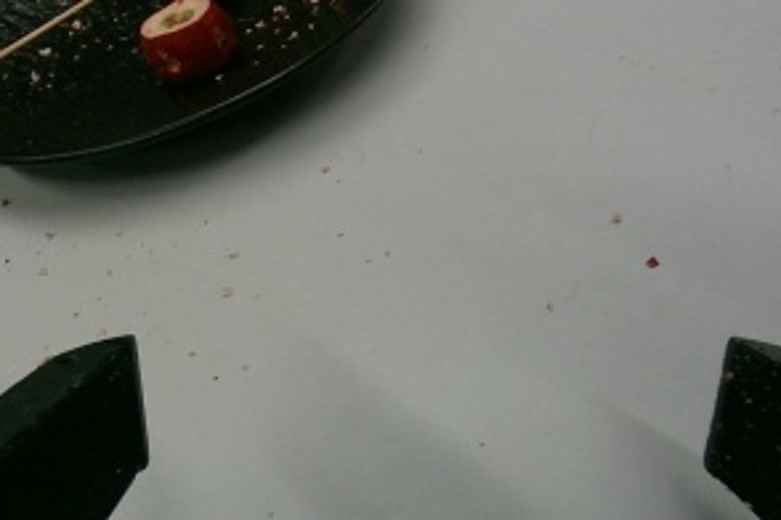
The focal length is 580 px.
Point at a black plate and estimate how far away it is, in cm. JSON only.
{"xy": [73, 102], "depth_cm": 21.0}
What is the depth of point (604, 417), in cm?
11.5
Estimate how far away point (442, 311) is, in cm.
13.8
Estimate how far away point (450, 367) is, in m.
0.129
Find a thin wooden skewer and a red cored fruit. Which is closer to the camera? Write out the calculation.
Thin wooden skewer: at (59, 17), depth ≈ 24.8 cm
Red cored fruit: at (189, 41), depth ≈ 18.9 cm
Comparison: 18.9 < 24.8
Closer to the camera: red cored fruit
